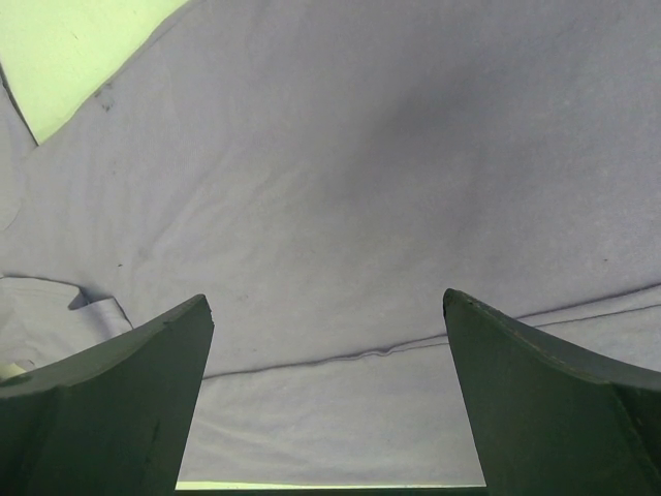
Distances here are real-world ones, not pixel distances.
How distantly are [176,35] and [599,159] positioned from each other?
0.242 metres

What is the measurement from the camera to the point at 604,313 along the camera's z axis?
20.5cm

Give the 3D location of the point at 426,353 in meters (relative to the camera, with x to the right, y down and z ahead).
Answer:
(0.058, 0.063, 0.257)

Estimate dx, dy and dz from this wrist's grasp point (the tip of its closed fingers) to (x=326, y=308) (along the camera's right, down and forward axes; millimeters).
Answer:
(-4, 19, 123)

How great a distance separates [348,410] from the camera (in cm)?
30.3

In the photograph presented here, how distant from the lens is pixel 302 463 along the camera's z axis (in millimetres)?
349

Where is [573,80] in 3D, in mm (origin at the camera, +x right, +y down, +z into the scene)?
(104, -77, 174)

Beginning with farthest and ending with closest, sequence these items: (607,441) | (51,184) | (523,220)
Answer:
(51,184), (523,220), (607,441)

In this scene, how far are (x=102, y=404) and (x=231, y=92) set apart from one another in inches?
8.08

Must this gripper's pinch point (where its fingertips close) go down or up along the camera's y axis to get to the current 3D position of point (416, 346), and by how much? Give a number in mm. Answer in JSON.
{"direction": "down", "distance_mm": 42}

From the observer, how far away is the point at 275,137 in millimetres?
239

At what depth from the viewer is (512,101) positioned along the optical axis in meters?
0.186

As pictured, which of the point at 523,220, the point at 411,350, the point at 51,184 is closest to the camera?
the point at 523,220

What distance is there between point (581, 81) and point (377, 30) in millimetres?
96

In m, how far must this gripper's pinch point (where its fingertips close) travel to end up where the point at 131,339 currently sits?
0.070

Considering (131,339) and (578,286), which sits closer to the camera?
(131,339)

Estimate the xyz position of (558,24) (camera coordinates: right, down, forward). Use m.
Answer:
(0.095, -0.098, 0.169)

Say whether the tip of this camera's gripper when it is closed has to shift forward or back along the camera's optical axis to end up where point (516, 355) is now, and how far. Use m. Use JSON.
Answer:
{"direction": "back", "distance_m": 0.057}

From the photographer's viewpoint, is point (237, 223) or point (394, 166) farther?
point (237, 223)

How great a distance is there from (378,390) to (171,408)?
19.6 centimetres

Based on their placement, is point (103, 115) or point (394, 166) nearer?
point (394, 166)

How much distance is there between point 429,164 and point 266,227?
4.46 inches

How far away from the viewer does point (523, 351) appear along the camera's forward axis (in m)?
0.089

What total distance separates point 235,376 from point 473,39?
0.294m

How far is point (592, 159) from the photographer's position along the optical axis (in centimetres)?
18.3

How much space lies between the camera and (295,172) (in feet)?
0.795

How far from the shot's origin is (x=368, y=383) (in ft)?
0.935
